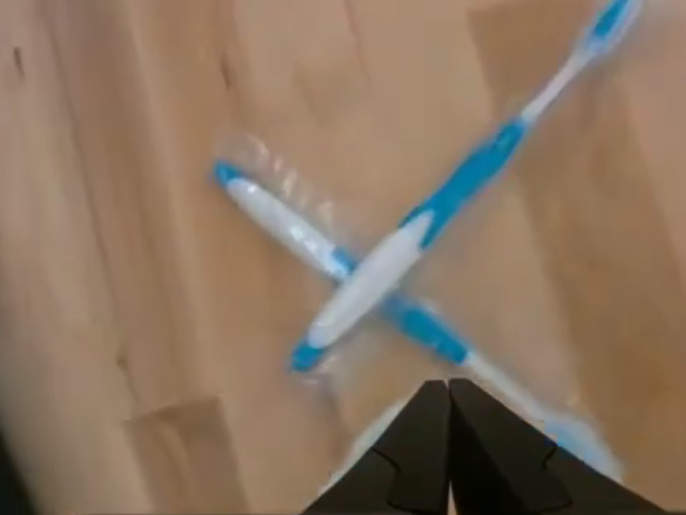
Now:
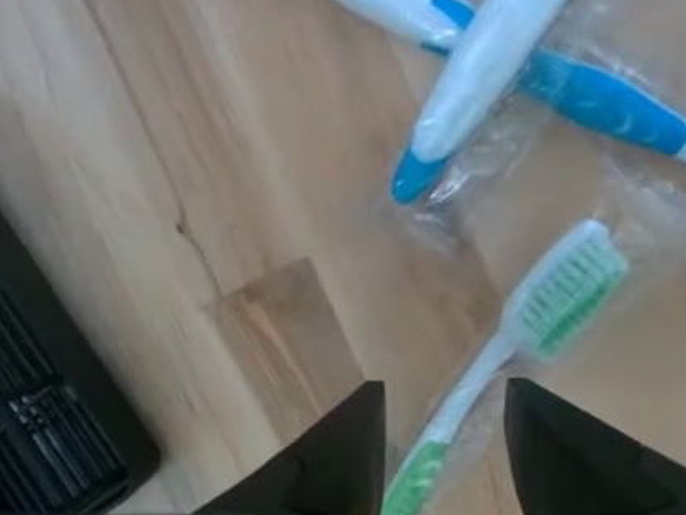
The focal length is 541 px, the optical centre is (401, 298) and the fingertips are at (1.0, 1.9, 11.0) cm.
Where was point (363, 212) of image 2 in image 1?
[266, 372]
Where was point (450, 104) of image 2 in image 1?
[335, 315]
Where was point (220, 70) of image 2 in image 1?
[180, 258]
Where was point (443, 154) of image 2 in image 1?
[327, 344]
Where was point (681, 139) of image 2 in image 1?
[463, 355]
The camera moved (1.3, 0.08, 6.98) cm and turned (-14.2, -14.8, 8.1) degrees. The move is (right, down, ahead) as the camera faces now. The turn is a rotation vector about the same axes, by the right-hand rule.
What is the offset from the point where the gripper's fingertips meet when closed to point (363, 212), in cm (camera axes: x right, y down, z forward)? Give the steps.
Same point in image 1: (266, 372)
Lens distortion: small
With the camera's turn undone = (266, 372) rotated by (14.2, 14.8, -8.1) degrees = (411, 245)
Shift in x = 411 - 363 = 48 px
Pixels from centre = 411 - 401 = 10 px
Depth = (focal length × move right - pixels from centre × move ahead) / shift = (541 × 1.3 - 10 × 6.98) / 48 = (703.3 - 69.8) / 48 = 633.5 / 48 = 13.2 cm
Right of the camera = (x - centre x) × depth / focal length = (363 - 401) × 13.2 / 541 = -0.9 cm
Down from the camera = (y - centre y) × depth / focal length = (212 - 298) × 13.2 / 541 = -2.1 cm
From the fingertips = (right, down, depth) - fingertips = (-0.9, -2.1, 13.2) - (1.0, 1.9, 11.0) = (-1.9, -4.0, 2.2) cm
Between the fingers? no
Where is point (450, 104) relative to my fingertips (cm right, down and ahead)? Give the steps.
Same point in image 1: (335, 315)
Lens distortion: small
With the camera's turn undone = (335, 315) rotated by (14.2, 14.8, -8.1) degrees = (469, 178)
Shift in y = 178 - 104 = 74 px
Pixels from centre = 178 - 298 = -120 px
Depth = (focal length × move down - pixels from centre × move ahead) / shift = (541 × 0.08 - (-120) × 6.98) / 74 = (43.28 - (-837.6)) / 74 = 880.88 / 74 = 11.9 cm
Right of the camera = (x - centre x) × depth / focal length = (450 - 401) × 11.9 / 541 = 1.1 cm
Down from the camera = (y - centre y) × depth / focal length = (104 - 298) × 11.9 / 541 = -4.3 cm
From the fingertips = (right, down, depth) - fingertips = (1.1, -4.3, 11.9) - (1.0, 1.9, 11.0) = (0.1, -6.2, 0.9) cm
Between the fingers? no
